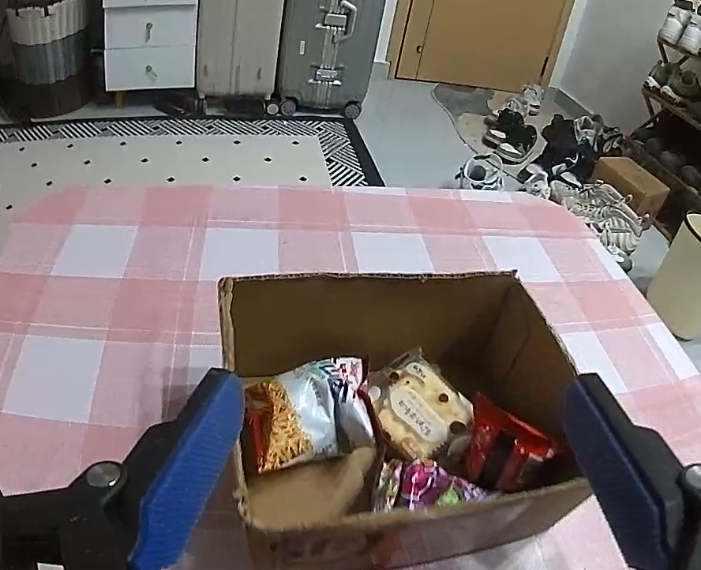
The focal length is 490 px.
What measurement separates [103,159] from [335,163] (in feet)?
3.02

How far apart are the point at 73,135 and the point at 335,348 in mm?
1939

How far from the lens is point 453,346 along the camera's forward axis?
42.2 centimetres

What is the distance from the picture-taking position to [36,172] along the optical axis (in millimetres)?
1557

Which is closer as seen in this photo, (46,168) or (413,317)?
(413,317)

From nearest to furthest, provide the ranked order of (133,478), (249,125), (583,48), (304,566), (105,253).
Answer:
1. (133,478)
2. (304,566)
3. (105,253)
4. (249,125)
5. (583,48)

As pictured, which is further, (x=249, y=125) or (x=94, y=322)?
(x=249, y=125)

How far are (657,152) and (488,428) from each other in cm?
209.3

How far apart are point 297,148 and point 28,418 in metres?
1.71

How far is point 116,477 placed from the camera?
0.09 metres

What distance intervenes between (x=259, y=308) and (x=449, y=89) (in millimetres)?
2794

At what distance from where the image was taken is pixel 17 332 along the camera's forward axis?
406mm

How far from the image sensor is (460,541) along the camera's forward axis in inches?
10.95

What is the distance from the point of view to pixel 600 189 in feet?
5.96

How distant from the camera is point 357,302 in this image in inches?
14.47

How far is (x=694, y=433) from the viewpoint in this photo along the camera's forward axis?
16.31 inches

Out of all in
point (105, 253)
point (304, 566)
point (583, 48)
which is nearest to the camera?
point (304, 566)

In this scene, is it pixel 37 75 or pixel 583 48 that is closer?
pixel 37 75

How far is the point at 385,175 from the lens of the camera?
184.6cm

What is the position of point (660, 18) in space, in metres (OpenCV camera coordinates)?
(1.658, -1.440, 1.962)

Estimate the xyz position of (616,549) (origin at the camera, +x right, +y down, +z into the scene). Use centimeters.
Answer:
(21.4, 22.9, 32.0)

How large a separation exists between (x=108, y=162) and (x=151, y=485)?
1.88 m

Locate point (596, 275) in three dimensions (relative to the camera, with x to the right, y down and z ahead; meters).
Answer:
(0.330, -0.010, 0.600)
